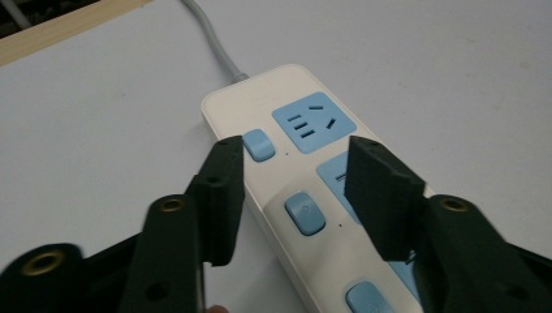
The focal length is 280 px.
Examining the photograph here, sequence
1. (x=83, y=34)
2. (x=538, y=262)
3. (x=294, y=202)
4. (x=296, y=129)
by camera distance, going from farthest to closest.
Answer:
(x=83, y=34) > (x=296, y=129) > (x=294, y=202) > (x=538, y=262)

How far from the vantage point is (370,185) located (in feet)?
0.282

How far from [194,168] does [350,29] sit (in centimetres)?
18.4

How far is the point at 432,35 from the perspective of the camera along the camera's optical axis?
0.787 ft

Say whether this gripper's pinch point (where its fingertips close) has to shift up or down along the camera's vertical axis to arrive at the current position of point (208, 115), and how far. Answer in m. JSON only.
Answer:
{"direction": "up", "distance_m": 0.030}

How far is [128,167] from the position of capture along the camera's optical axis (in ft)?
0.561

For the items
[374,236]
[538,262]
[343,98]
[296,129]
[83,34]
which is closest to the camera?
[538,262]

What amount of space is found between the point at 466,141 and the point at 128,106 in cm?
22.7

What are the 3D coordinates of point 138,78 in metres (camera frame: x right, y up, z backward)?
(-0.106, 0.060, -0.218)

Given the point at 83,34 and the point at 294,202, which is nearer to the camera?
the point at 294,202

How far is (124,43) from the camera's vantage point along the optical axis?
244mm

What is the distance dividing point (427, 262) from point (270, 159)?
3.25 inches

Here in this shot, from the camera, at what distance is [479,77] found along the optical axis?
0.208 meters

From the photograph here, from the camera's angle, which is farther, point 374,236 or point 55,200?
point 55,200

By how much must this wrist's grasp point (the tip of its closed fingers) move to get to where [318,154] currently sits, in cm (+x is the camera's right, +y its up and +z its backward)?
(1.1, 0.9, -2.3)

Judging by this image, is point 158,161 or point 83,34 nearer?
point 158,161

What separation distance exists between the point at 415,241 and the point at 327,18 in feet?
0.776

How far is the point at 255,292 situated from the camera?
0.423 feet

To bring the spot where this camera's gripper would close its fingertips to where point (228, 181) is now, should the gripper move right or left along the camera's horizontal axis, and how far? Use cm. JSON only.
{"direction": "left", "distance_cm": 2.2}

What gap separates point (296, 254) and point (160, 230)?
2.43 inches

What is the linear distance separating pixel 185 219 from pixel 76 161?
0.150 meters

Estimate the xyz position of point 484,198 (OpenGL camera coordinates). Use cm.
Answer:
(11.3, -2.3, -15.2)

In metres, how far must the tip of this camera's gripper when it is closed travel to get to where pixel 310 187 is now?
0.016

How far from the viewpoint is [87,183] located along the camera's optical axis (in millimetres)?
165

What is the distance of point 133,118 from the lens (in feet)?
0.638

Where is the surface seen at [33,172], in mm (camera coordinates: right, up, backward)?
(-147, -10, -170)

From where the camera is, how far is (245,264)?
136 mm
